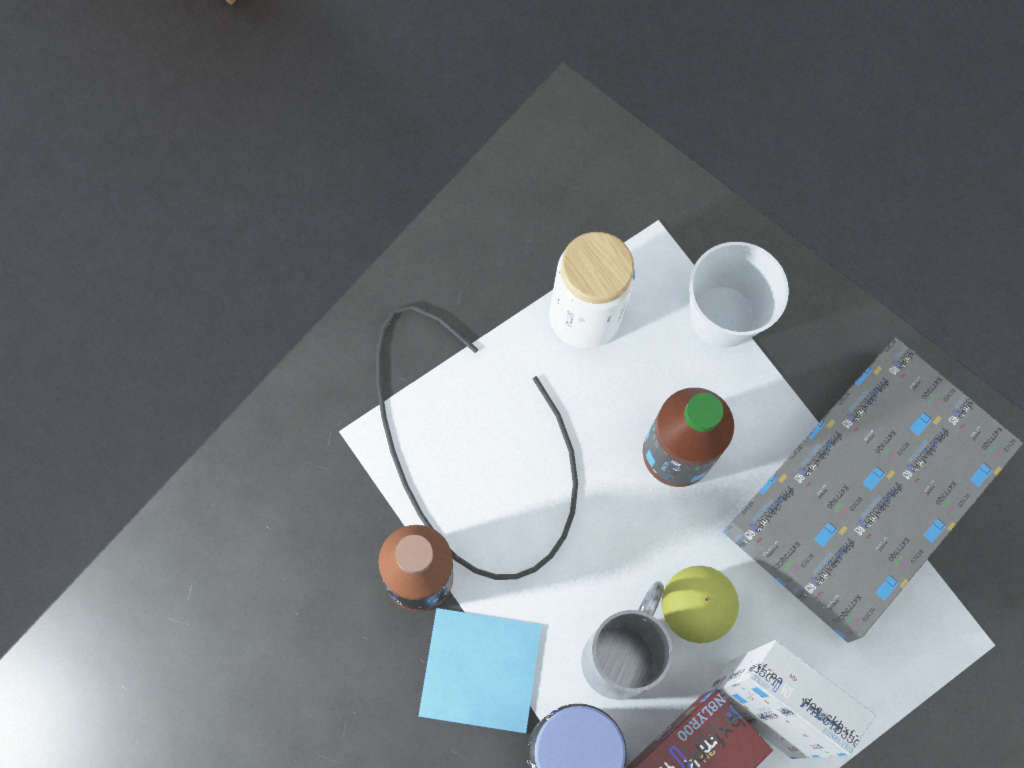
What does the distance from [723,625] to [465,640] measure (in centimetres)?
22.6

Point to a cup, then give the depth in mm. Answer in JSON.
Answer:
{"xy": [736, 293], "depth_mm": 1293}

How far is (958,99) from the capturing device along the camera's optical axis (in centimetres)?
243.3

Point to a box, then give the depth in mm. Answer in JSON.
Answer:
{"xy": [793, 703], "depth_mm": 1007}

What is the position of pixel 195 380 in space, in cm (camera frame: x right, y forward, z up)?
(-52.5, 223.7, 0.6)

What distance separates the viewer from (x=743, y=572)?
48.08 inches

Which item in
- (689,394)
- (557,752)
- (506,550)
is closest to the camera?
(557,752)

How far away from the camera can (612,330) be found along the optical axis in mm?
1245

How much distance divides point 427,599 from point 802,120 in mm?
1550

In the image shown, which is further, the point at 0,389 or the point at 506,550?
the point at 0,389

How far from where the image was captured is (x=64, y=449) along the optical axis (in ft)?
7.21

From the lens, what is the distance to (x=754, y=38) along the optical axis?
2.46 m

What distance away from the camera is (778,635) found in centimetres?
120.6

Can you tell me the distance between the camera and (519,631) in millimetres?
1196

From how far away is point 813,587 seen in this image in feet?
3.84

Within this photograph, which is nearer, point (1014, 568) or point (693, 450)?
point (693, 450)

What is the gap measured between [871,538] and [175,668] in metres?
0.62

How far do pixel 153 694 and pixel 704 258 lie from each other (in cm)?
62.3

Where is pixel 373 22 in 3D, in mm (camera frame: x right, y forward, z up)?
(-251, 2438, 654)
